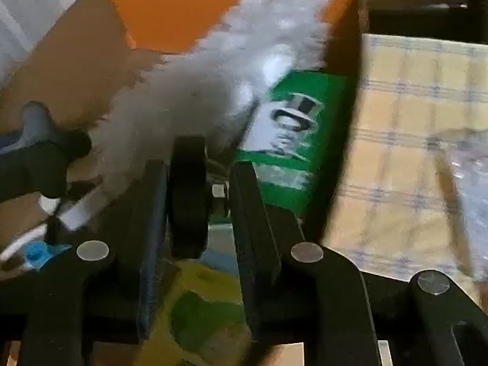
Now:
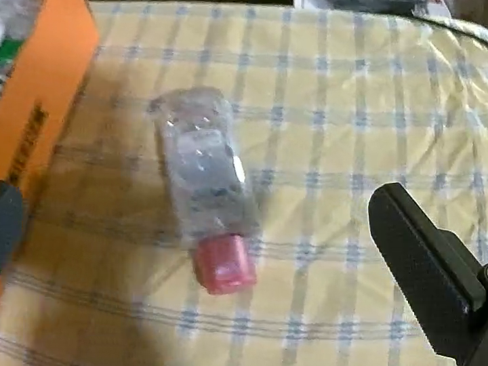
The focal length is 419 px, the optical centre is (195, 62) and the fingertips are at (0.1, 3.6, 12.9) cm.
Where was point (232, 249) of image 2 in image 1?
out of view
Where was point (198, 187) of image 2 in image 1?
out of view
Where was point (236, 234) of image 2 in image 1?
out of view
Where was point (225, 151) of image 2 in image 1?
out of view
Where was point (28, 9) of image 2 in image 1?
[318, 40]
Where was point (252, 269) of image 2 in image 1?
out of view
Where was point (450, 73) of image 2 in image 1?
out of view
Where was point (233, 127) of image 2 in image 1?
out of view
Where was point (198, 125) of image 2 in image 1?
out of view
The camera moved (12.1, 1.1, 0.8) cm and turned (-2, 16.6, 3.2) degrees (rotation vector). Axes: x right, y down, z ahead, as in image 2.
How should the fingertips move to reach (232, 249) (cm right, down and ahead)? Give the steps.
Match in image 1: out of view, so can't triangulate
Depth ~ 20.2 cm
Right of the camera ~ 1.9 cm
Down from the camera ~ 9.8 cm
Offset = (right, down, depth) - fingertips = (1.9, 9.8, 20.2) - (0.1, 3.6, 12.9) = (1.8, 6.2, 7.3) cm
Would the fingertips close on that exact spot? no
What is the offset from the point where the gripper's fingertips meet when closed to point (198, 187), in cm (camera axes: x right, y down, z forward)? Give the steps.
Match in image 1: out of view, so can't triangulate
Depth ~ 22.4 cm
Right of the camera ~ 0.2 cm
Down from the camera ~ 6.9 cm
Offset = (right, down, depth) - fingertips = (0.2, 6.9, 22.4) - (0.1, 3.6, 12.9) = (0.1, 3.3, 9.5) cm
Would the fingertips close on that exact spot? no
